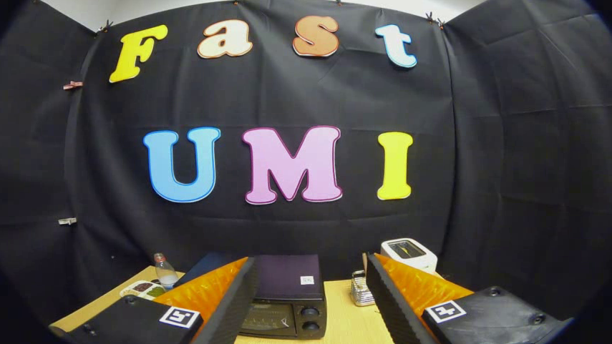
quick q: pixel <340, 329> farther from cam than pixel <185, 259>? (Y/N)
N.

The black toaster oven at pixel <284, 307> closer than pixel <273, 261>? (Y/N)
Y.

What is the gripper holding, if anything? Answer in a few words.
Nothing, it is empty.

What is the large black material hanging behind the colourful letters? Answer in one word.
Cloth

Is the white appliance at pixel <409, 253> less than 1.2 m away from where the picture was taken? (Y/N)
Y.

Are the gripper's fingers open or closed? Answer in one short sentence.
The gripper's fingers are open.

